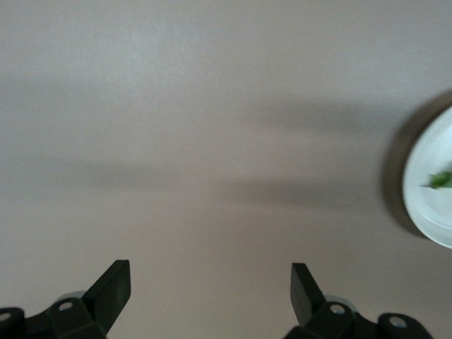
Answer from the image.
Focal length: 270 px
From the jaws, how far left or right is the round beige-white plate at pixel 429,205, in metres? right: 0.256 m
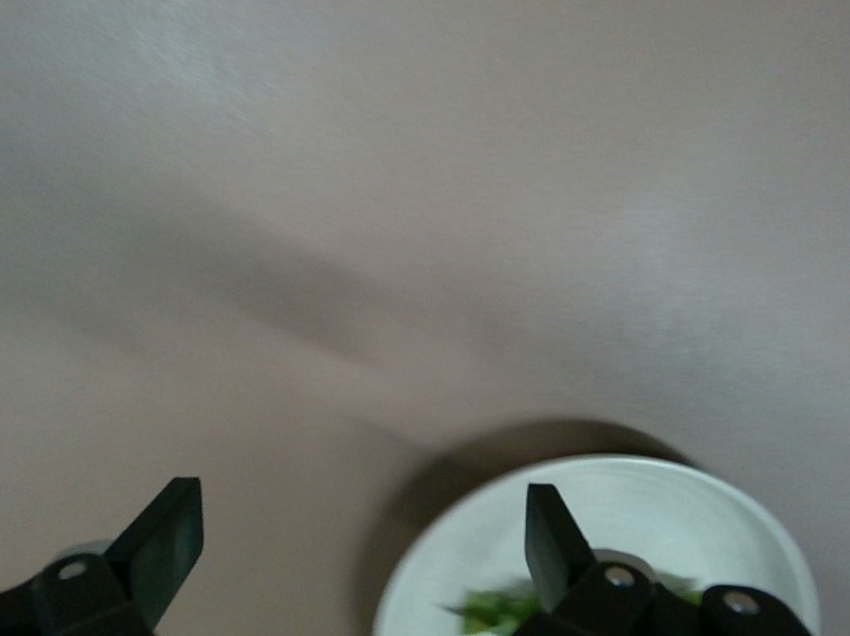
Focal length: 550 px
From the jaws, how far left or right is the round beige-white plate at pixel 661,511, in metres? right: 0.128 m
